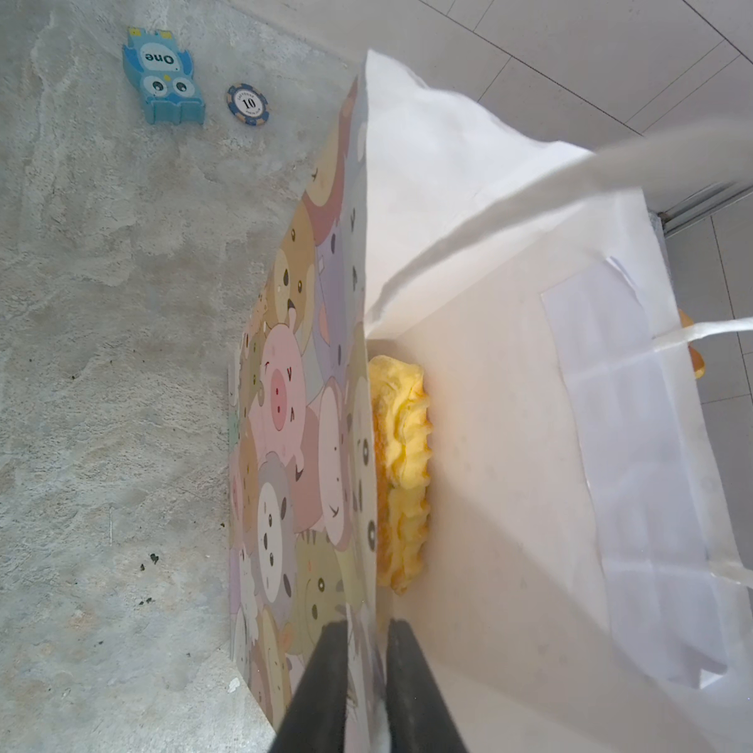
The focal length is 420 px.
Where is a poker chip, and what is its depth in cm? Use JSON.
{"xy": [246, 103], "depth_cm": 39.8}
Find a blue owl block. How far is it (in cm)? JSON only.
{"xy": [159, 66], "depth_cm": 35.0}
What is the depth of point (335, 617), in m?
0.106
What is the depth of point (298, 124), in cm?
42.1
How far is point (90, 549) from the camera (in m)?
0.277
